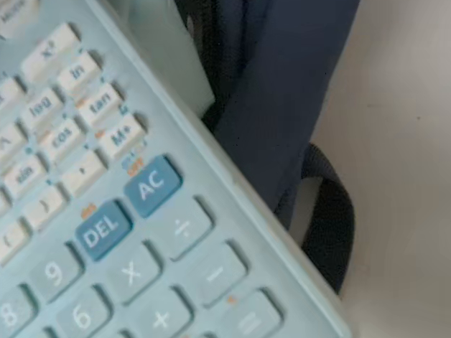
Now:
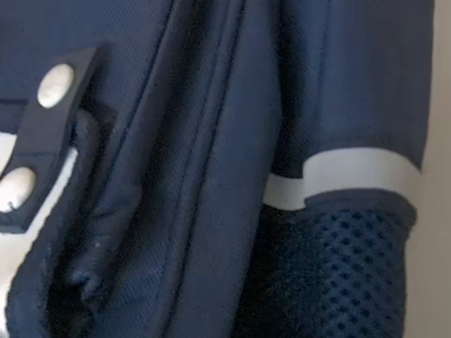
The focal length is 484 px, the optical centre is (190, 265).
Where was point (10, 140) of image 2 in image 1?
out of view
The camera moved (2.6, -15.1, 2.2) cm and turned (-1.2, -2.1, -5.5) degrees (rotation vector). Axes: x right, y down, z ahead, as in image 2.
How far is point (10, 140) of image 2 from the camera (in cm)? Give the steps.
Match in image 1: out of view, so can't triangulate
Depth ≈ 13.5 cm
